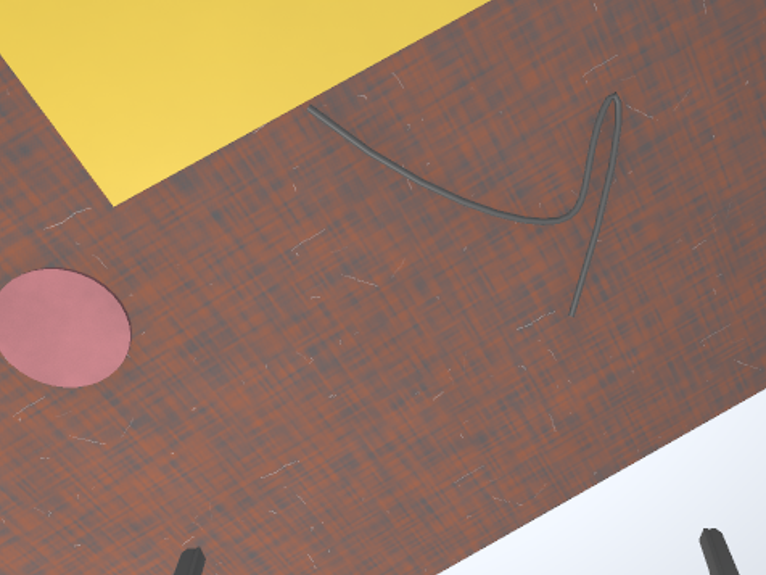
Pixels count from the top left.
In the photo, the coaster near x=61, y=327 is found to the left of the gripper.
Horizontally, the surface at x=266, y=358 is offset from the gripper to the left.
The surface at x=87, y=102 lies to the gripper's left.
